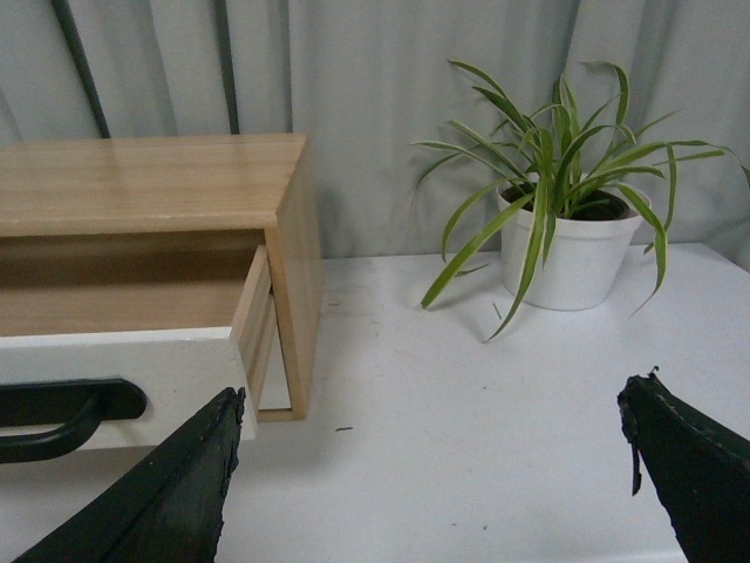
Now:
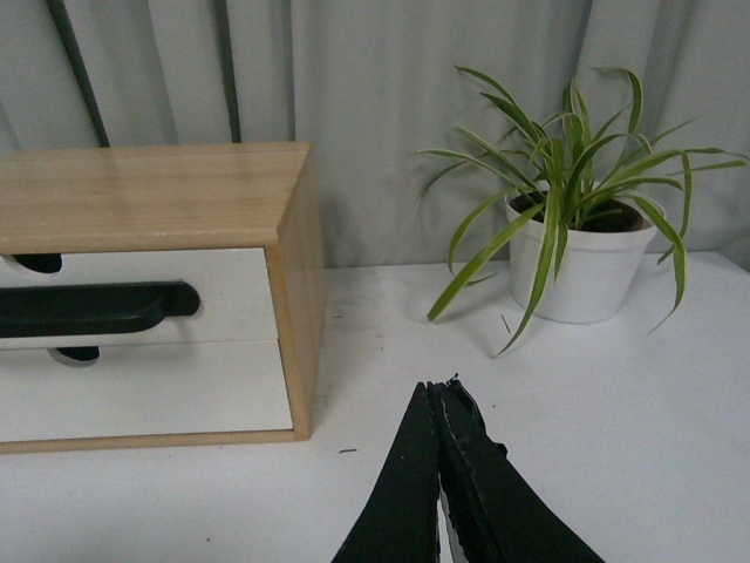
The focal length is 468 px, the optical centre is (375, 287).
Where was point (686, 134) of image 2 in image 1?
[671, 127]
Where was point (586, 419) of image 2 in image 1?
[573, 399]
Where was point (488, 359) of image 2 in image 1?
[479, 344]
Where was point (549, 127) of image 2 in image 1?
[537, 118]
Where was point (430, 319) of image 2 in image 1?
[424, 307]
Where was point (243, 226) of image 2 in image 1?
[243, 210]
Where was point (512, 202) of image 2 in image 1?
[503, 192]
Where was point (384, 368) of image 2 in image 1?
[379, 353]
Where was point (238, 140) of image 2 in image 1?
[237, 132]
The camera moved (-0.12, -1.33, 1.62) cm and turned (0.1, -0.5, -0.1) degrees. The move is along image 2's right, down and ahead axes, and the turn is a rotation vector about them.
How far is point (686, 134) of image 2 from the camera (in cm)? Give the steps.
Same point in image 1: (671, 127)
Lens distortion: small
Without the rotation = (671, 127) rotated by (-0.1, 0.5, 0.1) degrees = (677, 128)
Disparity in x = 677 - 686 = -9 px, too small to triangulate
Depth ≈ 58.2 cm
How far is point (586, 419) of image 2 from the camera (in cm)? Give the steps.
Same point in image 1: (573, 399)
Lens distortion: small
Without the rotation = (573, 399) rotated by (-0.1, 0.5, 0.1) degrees = (578, 401)
Disparity in y = 401 - 419 = -18 px
Pixels from centre = 401 - 287 = 114 px
Depth = (focal length × move down - pixels from centre × move ahead) / disparity = (468 × (-1.33) - 114 × 1.62) / (-18) = (-622.44 - 184.68) / (-18) = -807.12 / (-18) = 44.8 cm
